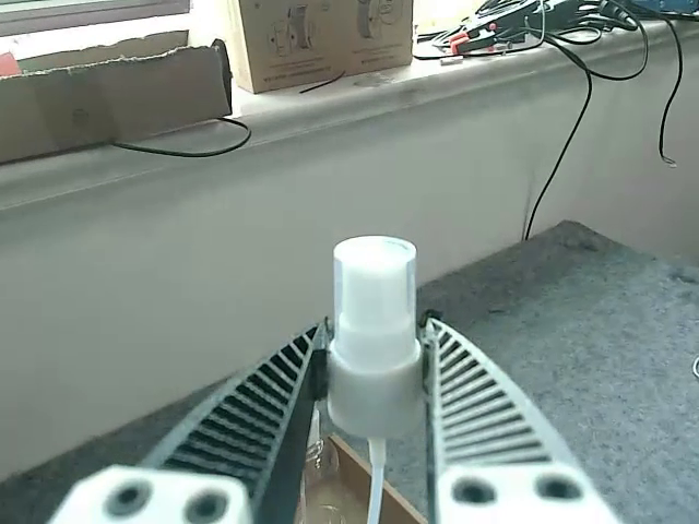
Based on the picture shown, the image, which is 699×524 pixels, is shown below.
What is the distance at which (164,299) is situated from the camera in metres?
0.457

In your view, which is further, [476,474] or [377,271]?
[377,271]

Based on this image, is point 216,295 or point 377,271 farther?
point 216,295

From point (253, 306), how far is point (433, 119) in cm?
28.1

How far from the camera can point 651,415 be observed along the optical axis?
0.431 meters

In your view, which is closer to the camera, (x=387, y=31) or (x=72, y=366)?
(x=72, y=366)

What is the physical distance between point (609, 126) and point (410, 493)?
23.41 inches

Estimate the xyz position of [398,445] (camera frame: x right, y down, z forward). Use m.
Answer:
(0.043, 0.160, 0.429)

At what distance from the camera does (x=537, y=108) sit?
0.628 metres

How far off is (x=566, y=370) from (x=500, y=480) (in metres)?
0.462

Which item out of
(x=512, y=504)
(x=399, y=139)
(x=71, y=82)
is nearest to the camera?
(x=512, y=504)

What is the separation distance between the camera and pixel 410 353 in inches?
5.04

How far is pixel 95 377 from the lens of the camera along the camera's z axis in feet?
1.466

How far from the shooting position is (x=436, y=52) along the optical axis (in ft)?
1.924

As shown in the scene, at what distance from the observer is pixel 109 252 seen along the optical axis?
1.362 feet

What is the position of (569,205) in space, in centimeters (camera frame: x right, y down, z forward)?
(33.3, -8.4, 74.6)

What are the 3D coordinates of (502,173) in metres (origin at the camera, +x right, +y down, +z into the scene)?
(0.200, -0.115, 0.643)

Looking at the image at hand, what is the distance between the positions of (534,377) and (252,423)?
0.446 metres

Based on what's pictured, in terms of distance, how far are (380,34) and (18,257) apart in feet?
1.288

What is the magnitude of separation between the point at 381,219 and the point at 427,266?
4.45 inches

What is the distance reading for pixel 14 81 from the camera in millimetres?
307

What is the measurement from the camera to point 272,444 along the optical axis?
3.63 inches

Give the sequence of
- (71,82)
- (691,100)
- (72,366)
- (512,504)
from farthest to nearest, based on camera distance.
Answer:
(691,100) → (72,366) → (71,82) → (512,504)
